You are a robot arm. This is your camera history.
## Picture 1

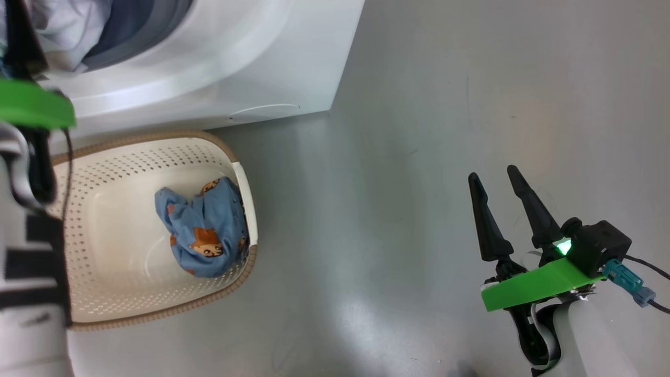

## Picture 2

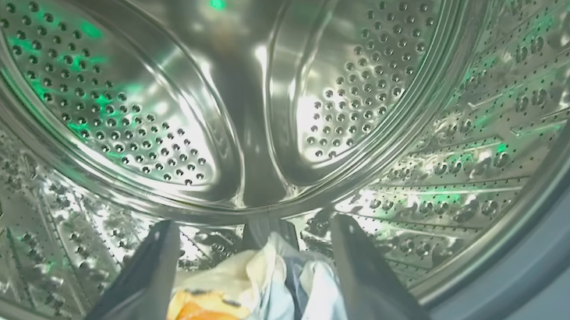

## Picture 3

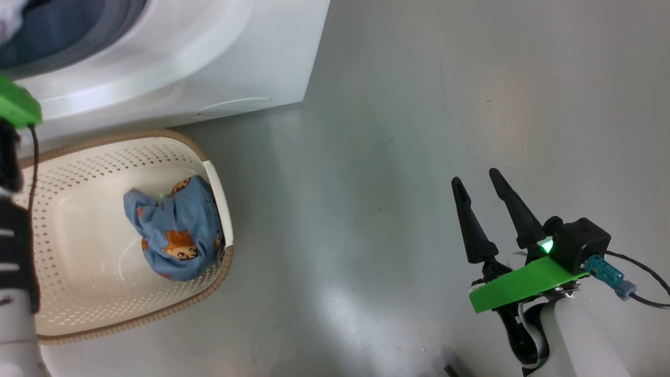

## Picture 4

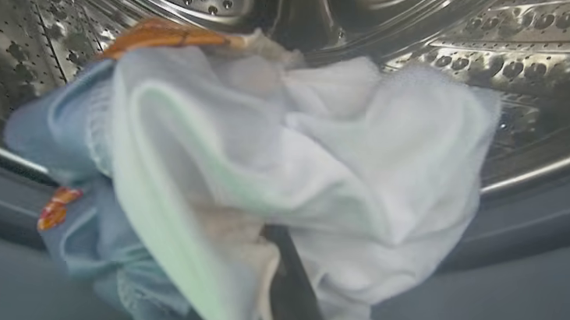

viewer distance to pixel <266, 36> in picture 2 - 13.0 inches
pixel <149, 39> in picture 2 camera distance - 12.7 inches
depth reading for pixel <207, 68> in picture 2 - 13.2 inches
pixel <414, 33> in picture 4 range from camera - 12.7 inches
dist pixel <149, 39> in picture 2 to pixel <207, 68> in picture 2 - 2.1 inches
